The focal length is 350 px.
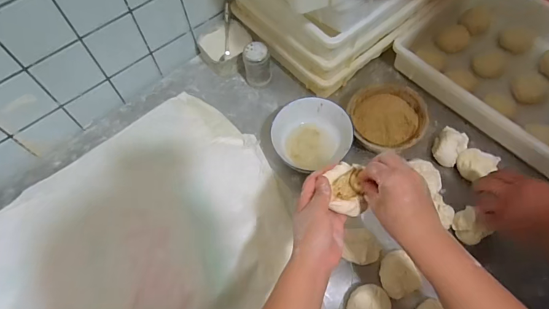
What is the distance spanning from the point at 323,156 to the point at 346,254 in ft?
0.630

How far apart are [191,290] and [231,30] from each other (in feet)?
1.802

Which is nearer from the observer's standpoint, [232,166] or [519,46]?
[232,166]

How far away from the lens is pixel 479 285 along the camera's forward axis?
1.084 feet

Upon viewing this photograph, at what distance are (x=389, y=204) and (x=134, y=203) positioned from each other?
0.462 meters

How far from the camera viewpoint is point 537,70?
0.725 metres

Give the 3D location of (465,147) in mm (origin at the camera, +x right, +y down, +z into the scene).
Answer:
(345, -11, 624)

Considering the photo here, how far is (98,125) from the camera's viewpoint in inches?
29.34

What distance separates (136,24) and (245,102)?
9.89 inches

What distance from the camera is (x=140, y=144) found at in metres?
0.694

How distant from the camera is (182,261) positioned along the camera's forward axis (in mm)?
554

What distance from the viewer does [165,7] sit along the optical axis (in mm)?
688

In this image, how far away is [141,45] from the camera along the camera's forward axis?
2.329ft

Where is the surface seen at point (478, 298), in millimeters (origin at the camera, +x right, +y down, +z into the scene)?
(196, 139, 325)

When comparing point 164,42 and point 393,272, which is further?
point 164,42

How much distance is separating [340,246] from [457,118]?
1.401 feet

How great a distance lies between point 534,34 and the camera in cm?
76.4

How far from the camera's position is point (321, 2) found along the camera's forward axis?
18.84 inches

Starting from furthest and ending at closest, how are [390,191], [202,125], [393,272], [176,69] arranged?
1. [176,69]
2. [202,125]
3. [393,272]
4. [390,191]

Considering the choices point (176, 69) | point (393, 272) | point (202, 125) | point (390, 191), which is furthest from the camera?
point (176, 69)

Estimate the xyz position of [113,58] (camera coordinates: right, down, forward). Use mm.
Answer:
(-311, -185, 683)

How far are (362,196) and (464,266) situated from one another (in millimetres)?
142

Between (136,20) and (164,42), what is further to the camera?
(164,42)
